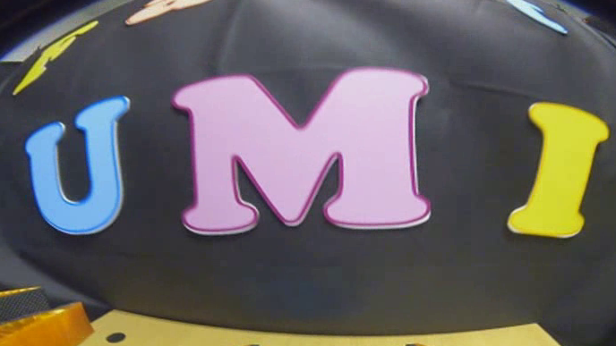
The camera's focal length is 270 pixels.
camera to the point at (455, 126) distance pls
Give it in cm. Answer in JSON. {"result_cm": 34.9}
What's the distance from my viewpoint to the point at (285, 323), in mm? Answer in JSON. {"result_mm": 462}
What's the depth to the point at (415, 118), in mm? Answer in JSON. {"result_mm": 351}
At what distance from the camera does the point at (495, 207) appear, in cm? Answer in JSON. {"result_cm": 36.5}
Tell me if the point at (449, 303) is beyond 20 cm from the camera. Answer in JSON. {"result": true}
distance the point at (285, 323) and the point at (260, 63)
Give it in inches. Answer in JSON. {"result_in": 21.1}
